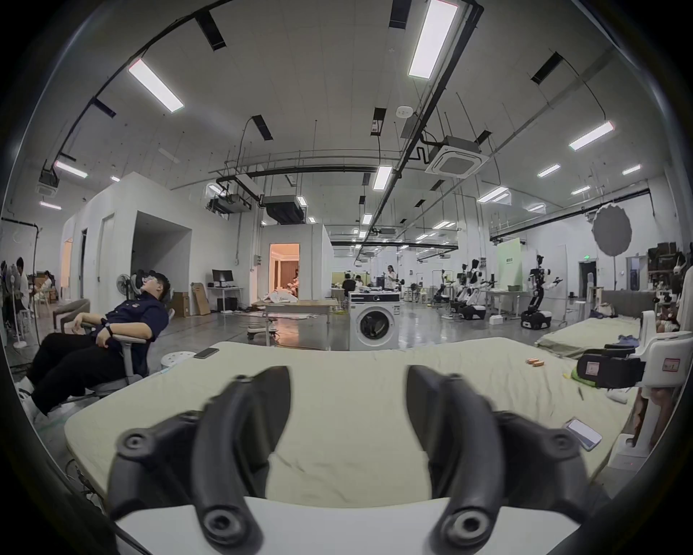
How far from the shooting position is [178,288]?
434.8 cm

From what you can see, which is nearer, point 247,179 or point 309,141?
point 247,179

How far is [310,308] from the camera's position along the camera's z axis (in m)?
2.28

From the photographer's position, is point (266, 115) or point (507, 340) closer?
point (507, 340)

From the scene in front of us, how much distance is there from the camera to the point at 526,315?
314.6cm

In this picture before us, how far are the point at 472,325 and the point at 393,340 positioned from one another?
291.5 cm

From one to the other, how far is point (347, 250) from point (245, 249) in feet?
14.22

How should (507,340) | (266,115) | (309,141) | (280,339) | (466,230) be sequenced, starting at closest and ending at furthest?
(507,340)
(280,339)
(266,115)
(309,141)
(466,230)

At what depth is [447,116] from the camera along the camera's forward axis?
387.3 cm

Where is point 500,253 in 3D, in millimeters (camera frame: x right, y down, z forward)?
(4602, -742, 5008)

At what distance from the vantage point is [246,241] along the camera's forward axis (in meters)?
6.50

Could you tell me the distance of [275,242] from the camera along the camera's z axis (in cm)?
727.1

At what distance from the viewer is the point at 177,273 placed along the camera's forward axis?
4.36m

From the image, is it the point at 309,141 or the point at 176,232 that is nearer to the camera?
the point at 176,232

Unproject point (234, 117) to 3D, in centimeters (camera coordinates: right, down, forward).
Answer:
(-305.5, -436.2, 386.0)

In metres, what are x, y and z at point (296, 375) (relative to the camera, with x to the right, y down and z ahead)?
(-0.220, 0.423, 0.800)

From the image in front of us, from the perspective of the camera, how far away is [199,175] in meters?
6.08

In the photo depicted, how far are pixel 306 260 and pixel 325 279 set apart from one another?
1101 millimetres

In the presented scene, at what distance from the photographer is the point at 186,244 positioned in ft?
14.48

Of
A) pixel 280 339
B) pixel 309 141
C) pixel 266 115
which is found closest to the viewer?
pixel 280 339

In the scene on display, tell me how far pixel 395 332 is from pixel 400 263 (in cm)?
669.5

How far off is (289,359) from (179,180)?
926.6cm

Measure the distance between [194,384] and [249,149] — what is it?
23.943 ft
